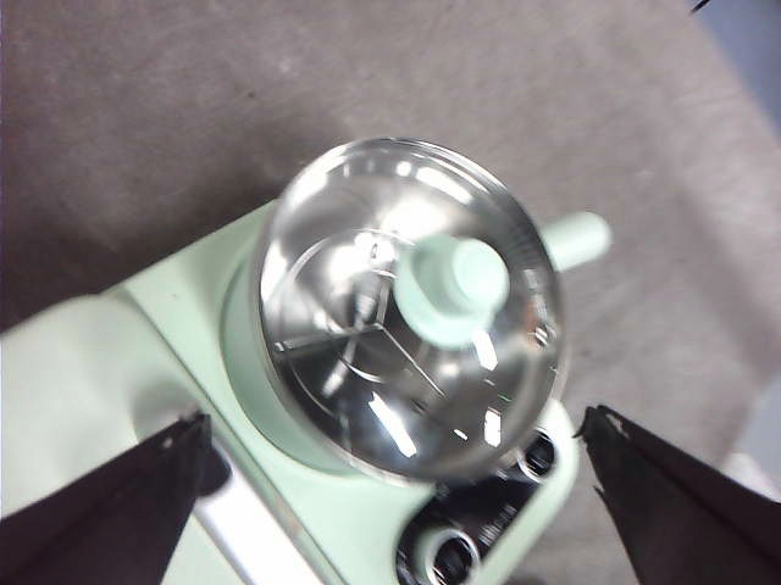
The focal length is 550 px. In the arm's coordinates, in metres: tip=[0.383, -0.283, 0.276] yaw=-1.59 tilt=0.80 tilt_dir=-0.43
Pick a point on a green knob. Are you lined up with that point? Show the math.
Green knob: at (459, 287)
Going straight down, the gripper lands at: (264, 471)
Error right in the image ≈ 0.047 m
Error up in the image ≈ 0.062 m
Image right, in the arm's axes = (cos(yaw), sin(yaw)) = (cos(-1.59), sin(-1.59)) = (-0.019, -1.000)
Image up, in the arm's axes = (-sin(yaw), cos(yaw)) = (1.000, -0.019)
Move = error right × image right + error up × image up = 0.047 × (-0.019, -1.000) + 0.062 × (1.000, -0.019) = (0.061, -0.048) m
Goal = tip + move = (0.383, -0.283) + (0.061, -0.048) = (0.444, -0.331) m
Distance to move = √(0.061² + (-0.048)²) = 0.078 m
Lined up (within 0.02 m)? 0.078 ≥ 0.02, so no
